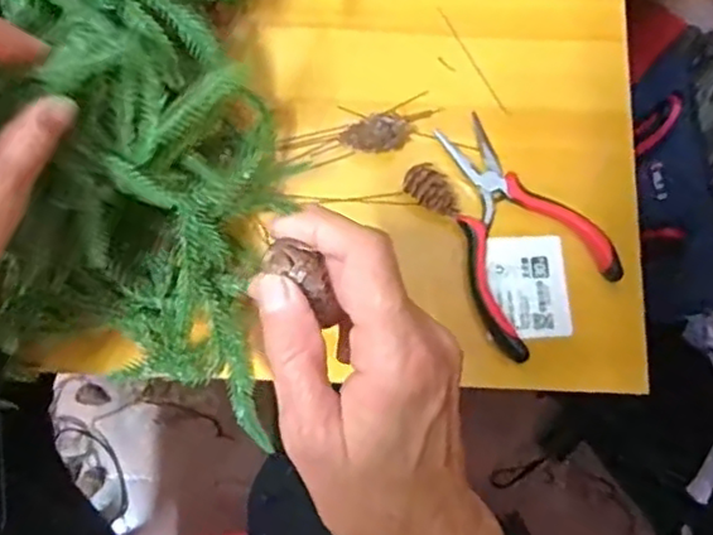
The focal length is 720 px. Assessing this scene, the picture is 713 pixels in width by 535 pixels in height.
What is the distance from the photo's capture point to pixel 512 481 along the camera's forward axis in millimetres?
910

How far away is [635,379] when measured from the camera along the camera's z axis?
413mm

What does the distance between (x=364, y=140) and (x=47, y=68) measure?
18.7 centimetres

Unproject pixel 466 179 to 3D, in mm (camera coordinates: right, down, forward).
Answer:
(66, -52, 433)

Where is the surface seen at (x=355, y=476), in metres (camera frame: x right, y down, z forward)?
(0.000, 0.071, 0.246)

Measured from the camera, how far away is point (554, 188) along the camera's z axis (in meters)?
0.431

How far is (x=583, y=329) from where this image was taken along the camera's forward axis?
1.375 ft

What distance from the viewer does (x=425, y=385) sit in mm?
248

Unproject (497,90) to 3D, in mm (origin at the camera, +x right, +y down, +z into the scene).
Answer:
(87, -109, 447)

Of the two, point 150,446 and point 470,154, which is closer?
point 470,154

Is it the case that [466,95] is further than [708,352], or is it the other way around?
[708,352]

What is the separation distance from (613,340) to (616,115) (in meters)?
0.138

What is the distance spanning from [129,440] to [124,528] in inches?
3.97

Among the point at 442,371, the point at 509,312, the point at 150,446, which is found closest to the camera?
the point at 442,371

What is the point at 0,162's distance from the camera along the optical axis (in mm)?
259

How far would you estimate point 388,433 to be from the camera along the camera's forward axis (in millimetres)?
243

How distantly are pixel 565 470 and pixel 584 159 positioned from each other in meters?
0.582

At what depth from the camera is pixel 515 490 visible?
90.9 cm

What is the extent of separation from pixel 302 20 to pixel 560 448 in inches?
25.93

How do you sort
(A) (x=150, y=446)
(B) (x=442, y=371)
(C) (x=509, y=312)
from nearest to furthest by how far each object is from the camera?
(B) (x=442, y=371), (C) (x=509, y=312), (A) (x=150, y=446)

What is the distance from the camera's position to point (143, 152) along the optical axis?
1.091 feet

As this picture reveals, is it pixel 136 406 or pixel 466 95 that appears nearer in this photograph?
pixel 466 95

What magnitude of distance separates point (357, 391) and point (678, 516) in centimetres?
77.6
